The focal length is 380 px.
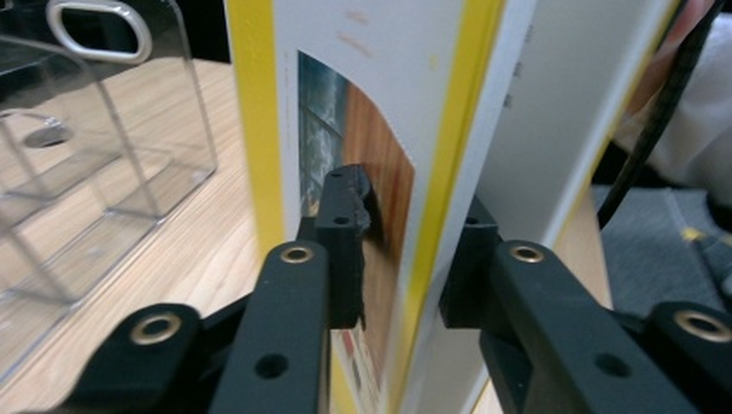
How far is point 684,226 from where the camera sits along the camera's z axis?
1254mm

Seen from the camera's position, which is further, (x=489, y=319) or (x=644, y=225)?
(x=644, y=225)

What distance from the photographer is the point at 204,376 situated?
6.1 centimetres

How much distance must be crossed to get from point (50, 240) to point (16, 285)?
4.1 centimetres

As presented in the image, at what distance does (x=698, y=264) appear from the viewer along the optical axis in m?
1.121

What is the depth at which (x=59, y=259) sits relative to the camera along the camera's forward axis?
0.250 metres

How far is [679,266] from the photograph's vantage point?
1.114m

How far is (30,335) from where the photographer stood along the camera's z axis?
0.207m

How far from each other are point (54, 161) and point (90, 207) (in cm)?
9.7

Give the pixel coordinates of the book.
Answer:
(372, 121)

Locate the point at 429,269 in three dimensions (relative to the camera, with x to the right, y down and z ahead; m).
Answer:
(0.014, 0.014, 0.084)

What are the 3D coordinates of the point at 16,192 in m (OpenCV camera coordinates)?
(-0.285, -0.012, 0.303)

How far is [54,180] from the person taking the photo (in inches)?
12.55

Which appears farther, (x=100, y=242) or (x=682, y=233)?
(x=682, y=233)

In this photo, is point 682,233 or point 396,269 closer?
point 396,269

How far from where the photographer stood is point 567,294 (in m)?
0.064

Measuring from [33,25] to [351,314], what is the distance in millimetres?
374

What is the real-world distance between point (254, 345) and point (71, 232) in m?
0.295
